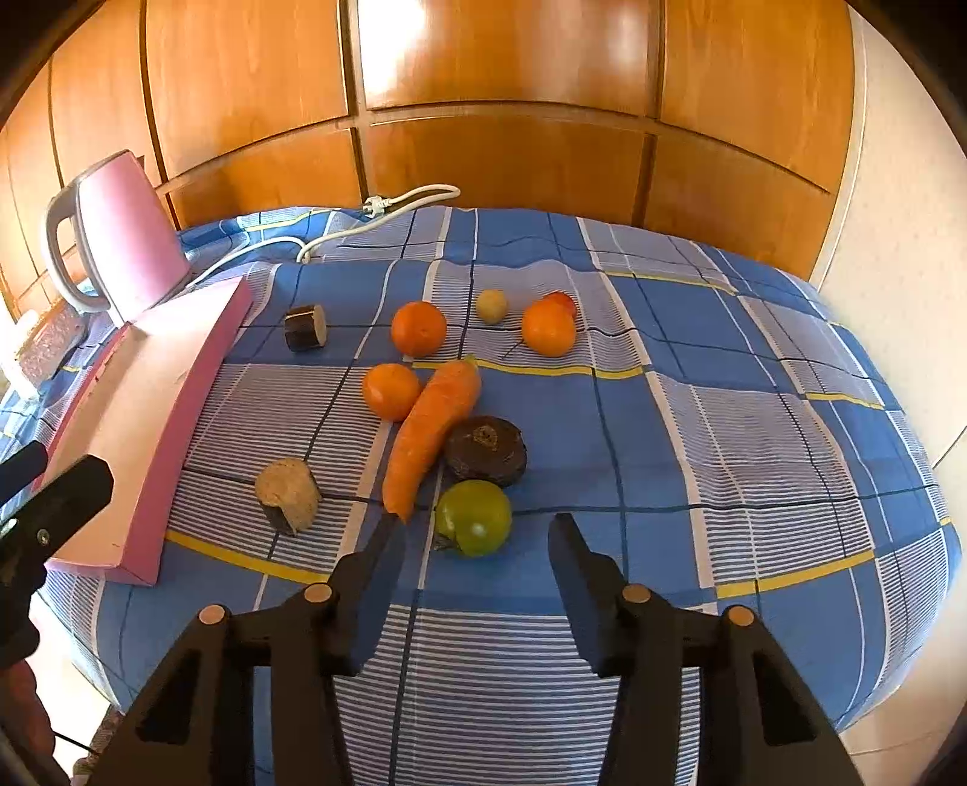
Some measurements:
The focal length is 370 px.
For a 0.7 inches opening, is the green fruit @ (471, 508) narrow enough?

no

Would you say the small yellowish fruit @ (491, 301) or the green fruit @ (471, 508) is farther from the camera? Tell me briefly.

The small yellowish fruit is further away.

